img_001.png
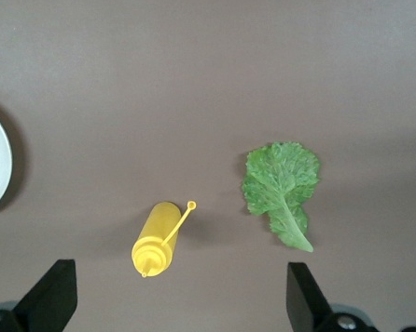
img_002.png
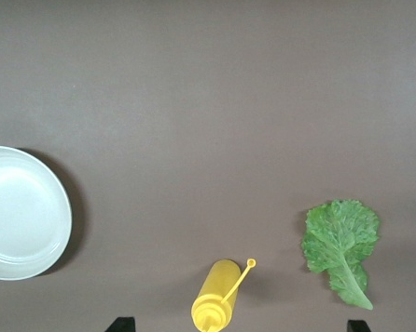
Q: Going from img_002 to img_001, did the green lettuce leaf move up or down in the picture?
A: up
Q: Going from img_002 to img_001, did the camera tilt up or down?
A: down
